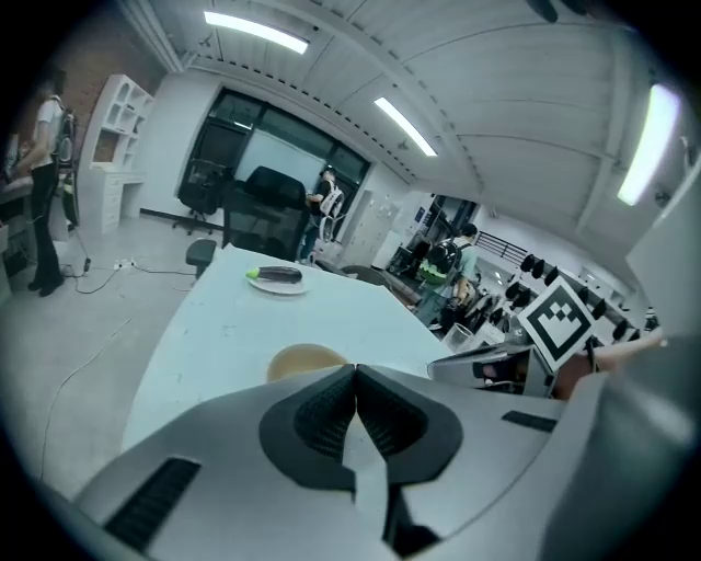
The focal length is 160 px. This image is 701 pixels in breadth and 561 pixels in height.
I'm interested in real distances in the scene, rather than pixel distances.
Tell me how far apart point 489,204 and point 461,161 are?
1.125 meters

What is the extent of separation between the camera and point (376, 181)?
3.493 m

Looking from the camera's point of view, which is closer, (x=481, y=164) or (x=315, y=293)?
(x=315, y=293)

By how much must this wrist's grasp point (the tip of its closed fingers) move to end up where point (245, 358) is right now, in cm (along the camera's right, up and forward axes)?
(-15.8, -5.2, 8.6)

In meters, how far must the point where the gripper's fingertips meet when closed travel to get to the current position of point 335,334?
0.247

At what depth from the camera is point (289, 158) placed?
271.4 centimetres

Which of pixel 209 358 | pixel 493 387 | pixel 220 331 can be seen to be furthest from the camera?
pixel 220 331

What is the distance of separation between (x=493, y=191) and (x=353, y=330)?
12.244 ft

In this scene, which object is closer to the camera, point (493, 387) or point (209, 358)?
point (493, 387)

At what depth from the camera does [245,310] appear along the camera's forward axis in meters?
0.275

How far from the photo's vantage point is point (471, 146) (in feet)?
5.515

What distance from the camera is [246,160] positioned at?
235.4cm

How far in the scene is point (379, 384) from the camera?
0.077 metres

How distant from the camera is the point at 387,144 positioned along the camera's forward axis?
282.0 cm

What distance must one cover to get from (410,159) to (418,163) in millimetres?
214

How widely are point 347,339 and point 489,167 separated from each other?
326.9 cm

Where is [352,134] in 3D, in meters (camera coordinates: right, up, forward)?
(-0.033, 2.983, 2.648)

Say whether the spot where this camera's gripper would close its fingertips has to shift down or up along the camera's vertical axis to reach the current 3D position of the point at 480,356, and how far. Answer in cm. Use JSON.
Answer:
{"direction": "down", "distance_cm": 2.8}

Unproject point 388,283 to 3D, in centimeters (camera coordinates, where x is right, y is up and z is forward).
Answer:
(31.7, 0.2, 150.2)

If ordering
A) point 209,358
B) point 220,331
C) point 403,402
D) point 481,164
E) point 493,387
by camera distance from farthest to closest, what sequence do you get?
1. point 481,164
2. point 220,331
3. point 209,358
4. point 493,387
5. point 403,402

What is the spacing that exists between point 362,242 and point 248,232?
3.050 metres

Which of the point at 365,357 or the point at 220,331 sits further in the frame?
the point at 365,357

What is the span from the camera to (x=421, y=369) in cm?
35.5

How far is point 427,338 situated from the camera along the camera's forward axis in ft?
1.762

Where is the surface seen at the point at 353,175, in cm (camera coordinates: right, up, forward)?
(-1.3, 254.5, 351.2)

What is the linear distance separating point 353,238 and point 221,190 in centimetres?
265.3

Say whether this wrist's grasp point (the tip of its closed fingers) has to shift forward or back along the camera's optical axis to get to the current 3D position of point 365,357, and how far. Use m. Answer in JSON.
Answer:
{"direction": "forward", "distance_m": 0.208}
